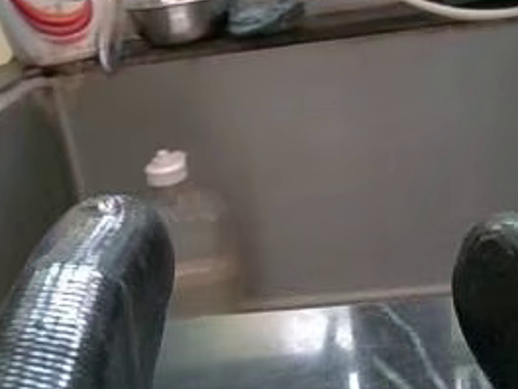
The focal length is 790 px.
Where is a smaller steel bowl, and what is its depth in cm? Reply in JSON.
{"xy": [191, 14], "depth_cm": 59.2}
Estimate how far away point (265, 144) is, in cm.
61.4
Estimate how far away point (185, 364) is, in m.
0.180
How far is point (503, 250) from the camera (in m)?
0.093
